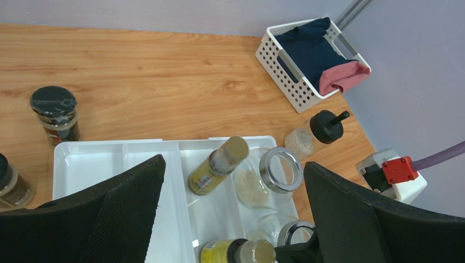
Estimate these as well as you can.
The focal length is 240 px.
(1) Where is the black-lidded jar at (52, 101) left-right relative to the gripper fingers, and how far? In metres, please.
Solution: Left 0.204m
(2) Check whether the bottle at (212, 172) sits less than 0.1m away from the jaw tips. (yes/no)
Solution: No
(3) Forward gap along the approach axis between gripper tips and the black-lidded jar at (52, 101)? In metres, please.
Solution: 0.107m
(4) In this image, how far are the gripper's fingertips from the white tray at (197, 219)? In metres, please.
Solution: 0.253m
